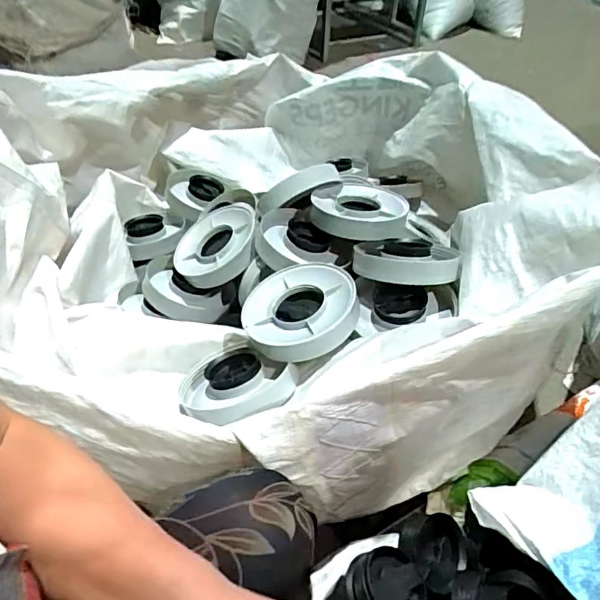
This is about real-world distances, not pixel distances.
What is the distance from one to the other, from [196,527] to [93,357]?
1.183 feet

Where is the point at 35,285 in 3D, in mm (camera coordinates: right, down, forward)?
(-363, -20, 689)

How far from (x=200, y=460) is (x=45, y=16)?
1.90m

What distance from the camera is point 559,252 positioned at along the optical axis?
597 mm

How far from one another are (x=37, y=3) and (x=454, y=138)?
1.64 metres

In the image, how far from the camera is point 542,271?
61.6cm

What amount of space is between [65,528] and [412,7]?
244.5 cm

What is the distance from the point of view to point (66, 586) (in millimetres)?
290

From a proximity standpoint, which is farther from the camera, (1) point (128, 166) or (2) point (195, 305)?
(1) point (128, 166)

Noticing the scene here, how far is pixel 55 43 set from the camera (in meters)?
1.78

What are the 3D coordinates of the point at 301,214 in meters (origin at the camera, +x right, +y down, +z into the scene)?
(0.002, -0.140, 0.819)

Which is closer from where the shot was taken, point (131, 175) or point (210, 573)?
point (210, 573)

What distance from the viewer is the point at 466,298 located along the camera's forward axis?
689 mm

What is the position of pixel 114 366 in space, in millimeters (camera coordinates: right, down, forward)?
(-239, 86, 646)

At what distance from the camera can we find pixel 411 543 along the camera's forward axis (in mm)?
530

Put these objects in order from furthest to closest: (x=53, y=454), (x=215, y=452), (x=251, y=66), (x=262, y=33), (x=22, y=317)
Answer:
(x=262, y=33) → (x=251, y=66) → (x=22, y=317) → (x=215, y=452) → (x=53, y=454)

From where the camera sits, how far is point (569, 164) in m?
0.71

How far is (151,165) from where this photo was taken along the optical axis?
1.25 m

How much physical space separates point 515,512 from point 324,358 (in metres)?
0.28

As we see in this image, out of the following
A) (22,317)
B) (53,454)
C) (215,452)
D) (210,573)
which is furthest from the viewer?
(22,317)

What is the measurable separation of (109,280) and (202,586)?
712 millimetres

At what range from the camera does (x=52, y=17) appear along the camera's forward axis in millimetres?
1787
